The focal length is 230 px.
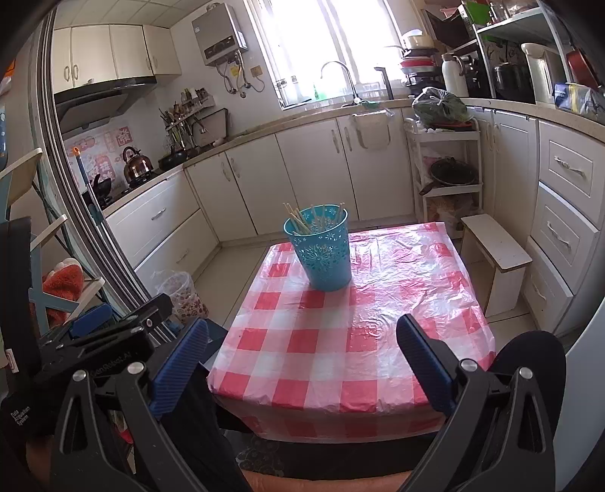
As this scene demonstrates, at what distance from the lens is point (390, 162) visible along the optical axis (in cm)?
119.4

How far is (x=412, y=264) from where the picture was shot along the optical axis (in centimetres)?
50.4

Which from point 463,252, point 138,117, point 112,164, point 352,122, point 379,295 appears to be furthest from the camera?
point 138,117

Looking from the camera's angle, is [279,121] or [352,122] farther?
[279,121]

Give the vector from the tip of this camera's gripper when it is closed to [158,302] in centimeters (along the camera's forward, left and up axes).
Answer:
(1.7, 10.8, 0.1)

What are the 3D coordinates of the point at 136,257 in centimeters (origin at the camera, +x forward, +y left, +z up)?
(108.0, 94.6, -2.0)

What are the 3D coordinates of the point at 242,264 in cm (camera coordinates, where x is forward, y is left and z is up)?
(158.0, 41.6, -7.4)

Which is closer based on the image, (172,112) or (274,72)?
(274,72)

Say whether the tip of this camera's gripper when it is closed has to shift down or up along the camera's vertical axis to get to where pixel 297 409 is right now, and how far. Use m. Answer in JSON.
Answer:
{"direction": "down", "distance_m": 0.206}

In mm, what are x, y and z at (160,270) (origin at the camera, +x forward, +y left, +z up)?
(1241, 871, -103)

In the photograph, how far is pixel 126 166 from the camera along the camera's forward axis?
1249 millimetres

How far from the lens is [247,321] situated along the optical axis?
50.0cm

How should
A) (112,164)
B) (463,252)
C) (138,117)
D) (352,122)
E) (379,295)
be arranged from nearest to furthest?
(379,295)
(463,252)
(352,122)
(112,164)
(138,117)

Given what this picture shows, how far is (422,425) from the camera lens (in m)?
0.271

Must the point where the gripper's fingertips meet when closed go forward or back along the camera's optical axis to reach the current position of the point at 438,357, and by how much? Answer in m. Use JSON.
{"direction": "back", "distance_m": 0.052}

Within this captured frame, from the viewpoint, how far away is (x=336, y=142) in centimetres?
120.1

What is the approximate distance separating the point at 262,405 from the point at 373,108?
131.9 cm

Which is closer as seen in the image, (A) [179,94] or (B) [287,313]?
(B) [287,313]

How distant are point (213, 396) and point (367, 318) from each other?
33.4cm

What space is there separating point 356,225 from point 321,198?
287 mm

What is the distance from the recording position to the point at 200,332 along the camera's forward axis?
0.106 meters

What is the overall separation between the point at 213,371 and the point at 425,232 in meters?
0.621

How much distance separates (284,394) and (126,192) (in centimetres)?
143.5

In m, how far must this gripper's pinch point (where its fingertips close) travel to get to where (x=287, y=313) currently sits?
0.377

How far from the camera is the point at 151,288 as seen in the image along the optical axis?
1.089 m

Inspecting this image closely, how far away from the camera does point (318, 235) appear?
1.397 ft

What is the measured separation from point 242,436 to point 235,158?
4.915 feet
